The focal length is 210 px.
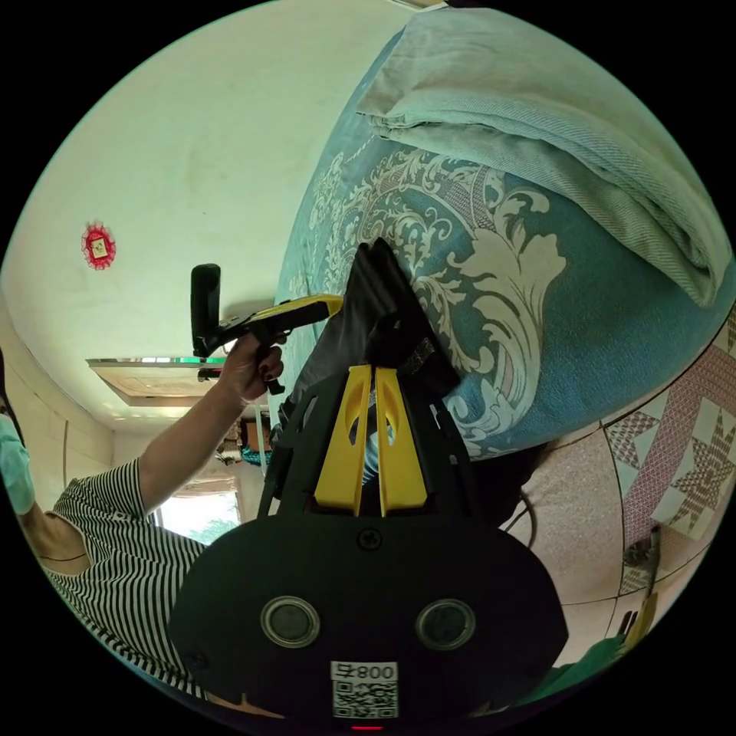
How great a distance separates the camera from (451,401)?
18.8 centimetres

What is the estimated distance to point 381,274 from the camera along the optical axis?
29.1 centimetres
